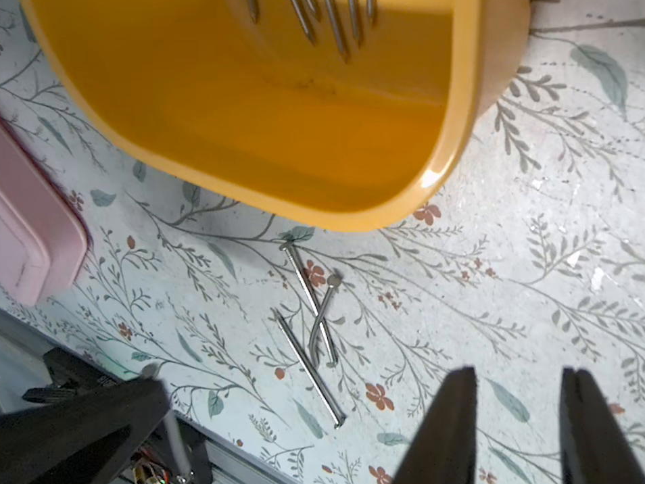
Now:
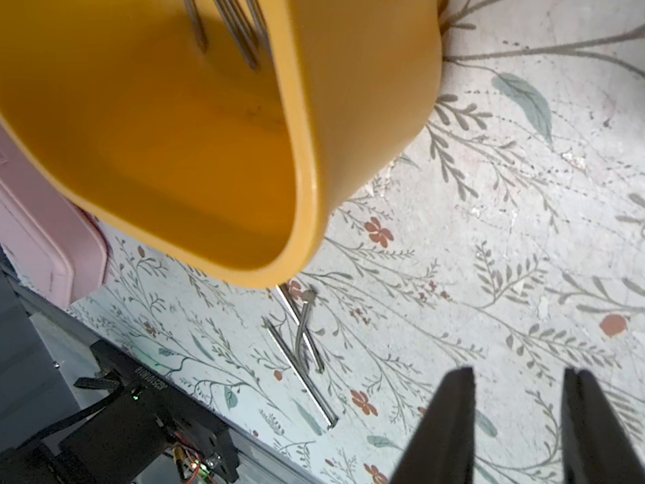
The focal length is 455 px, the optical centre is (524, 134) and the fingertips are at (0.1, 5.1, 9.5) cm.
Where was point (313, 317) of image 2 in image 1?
[334, 304]
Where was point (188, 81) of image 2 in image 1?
[235, 50]
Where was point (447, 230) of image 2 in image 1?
[502, 204]
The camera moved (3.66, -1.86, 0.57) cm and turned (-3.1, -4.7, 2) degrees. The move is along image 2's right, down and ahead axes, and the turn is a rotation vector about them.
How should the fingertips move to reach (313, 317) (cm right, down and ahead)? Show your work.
Match in image 1: (334, 304)
Lens distortion: small
Corrected for the turn = (334, 304) rotated by (3.1, 4.7, -2) degrees = (385, 278)
Disparity in x = 385 − 313 = 72 px
Pixels from centre = 385 − 524 = -139 px
Depth = (focal length × move right − pixels from centre × move ahead) ÷ disparity = (455 × 3.66 − (-139) × 0.57) ÷ 72 = (1665.3 − (-79.23)) ÷ 72 = 1744.53 ÷ 72 = 24.2 cm
Right of the camera ≈ -11.2 cm
Down from the camera ≈ 9.1 cm
From the fingertips = (right, down, depth) − fingertips = (-11.2, 9.1, 24.2) − (0.1, 5.1, 9.5) = (-11.3, 4.0, 14.7) cm
Would closing now pinch that exact spot? no
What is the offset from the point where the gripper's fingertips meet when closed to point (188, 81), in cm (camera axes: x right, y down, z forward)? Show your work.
Match in image 1: (235, 50)
Lens distortion: small
Corrected for the turn = (235, 50) rotated by (3.1, 4.7, -2) degrees = (279, 38)
Disparity in x = 279 − 188 = 91 px
Pixels from centre = 279 − 524 = -245 px
Depth = (focal length × move right − pixels from centre × move ahead) ÷ disparity = (455 × 3.66 − (-245) × 0.57) ÷ 91 = (1665.3 − (-139.65)) ÷ 91 = 1804.95 ÷ 91 = 19.8 cm
Right of the camera ≈ -14.6 cm
Down from the camera ≈ -2.1 cm
From the fingertips = (right, down, depth) − fingertips = (-14.6, -2.1, 19.8) − (0.1, 5.1, 9.5) = (-14.7, -7.2, 10.3) cm
Would closing now pinch that exact spot? no
